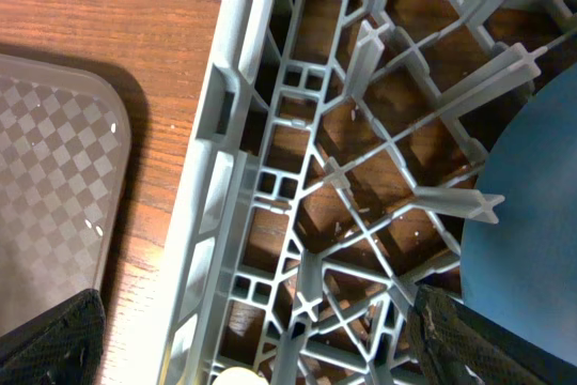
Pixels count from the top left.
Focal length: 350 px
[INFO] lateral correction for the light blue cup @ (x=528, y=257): right
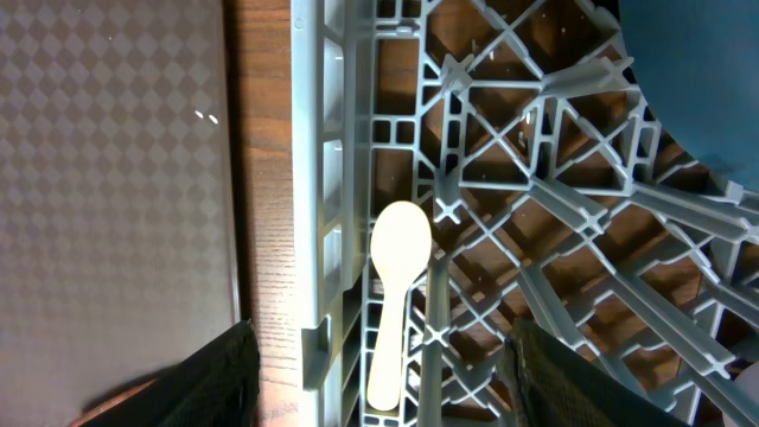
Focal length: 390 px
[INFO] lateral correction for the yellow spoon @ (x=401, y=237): right
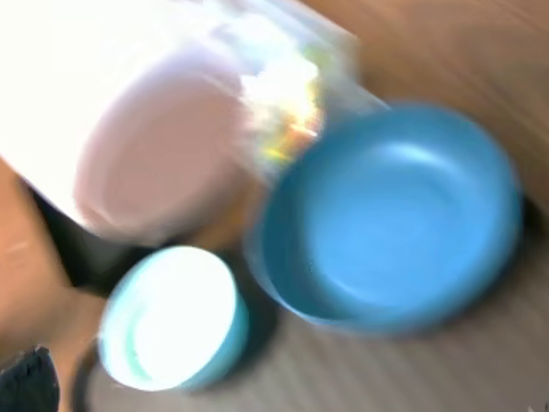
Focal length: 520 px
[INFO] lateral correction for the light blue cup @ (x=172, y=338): left
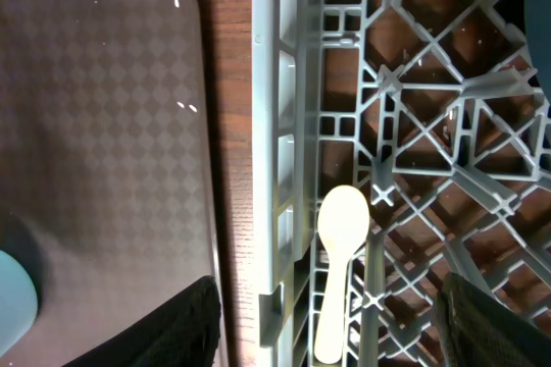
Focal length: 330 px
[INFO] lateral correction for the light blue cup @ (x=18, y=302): left
